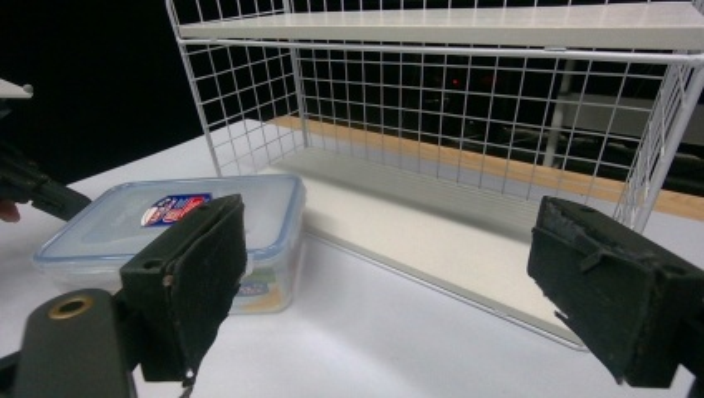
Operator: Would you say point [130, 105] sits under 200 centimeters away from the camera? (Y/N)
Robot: Y.
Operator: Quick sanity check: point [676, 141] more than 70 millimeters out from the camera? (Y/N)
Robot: Y.
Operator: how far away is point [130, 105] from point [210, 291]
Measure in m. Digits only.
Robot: 0.784
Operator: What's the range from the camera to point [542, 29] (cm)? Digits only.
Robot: 18.3
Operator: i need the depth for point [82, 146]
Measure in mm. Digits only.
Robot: 672
